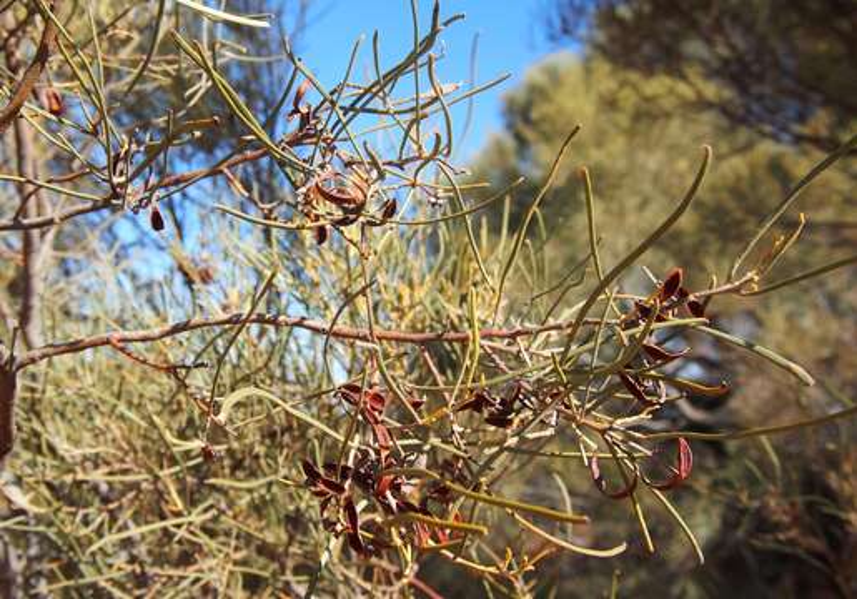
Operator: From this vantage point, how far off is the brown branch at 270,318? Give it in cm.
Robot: roughly 45.8 cm
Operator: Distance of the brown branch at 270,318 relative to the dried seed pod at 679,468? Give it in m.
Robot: roughly 0.144 m
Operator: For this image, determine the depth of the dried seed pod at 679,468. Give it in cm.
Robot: roughly 40.0 cm
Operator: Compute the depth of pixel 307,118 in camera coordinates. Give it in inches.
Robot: roughly 17.4 in
